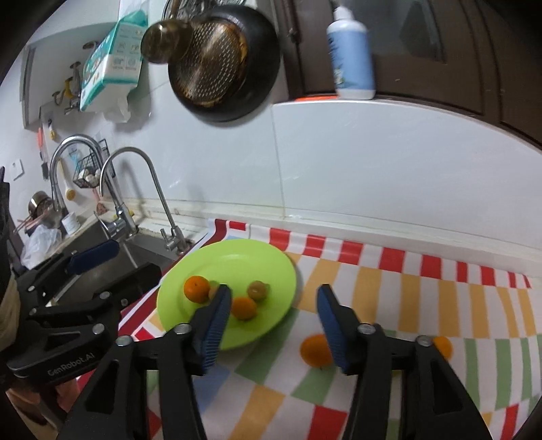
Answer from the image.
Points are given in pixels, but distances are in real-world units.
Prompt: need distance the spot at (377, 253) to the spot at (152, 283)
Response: ~323 millimetres.

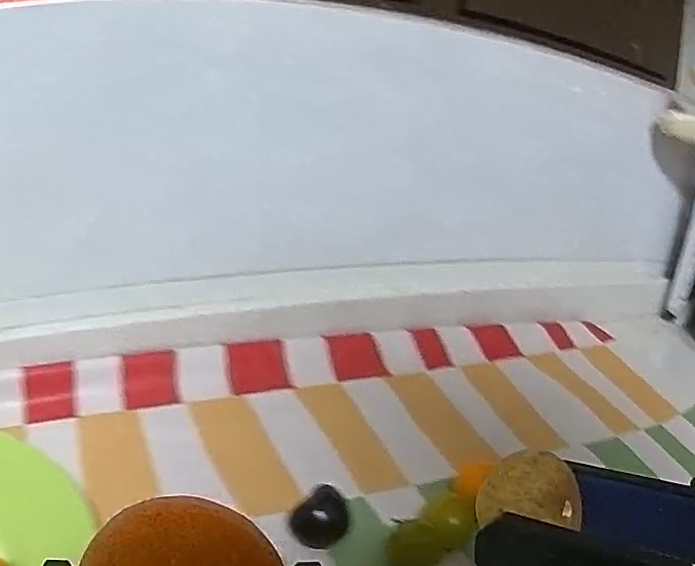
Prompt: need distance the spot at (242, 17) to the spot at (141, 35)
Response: ~62 millimetres.

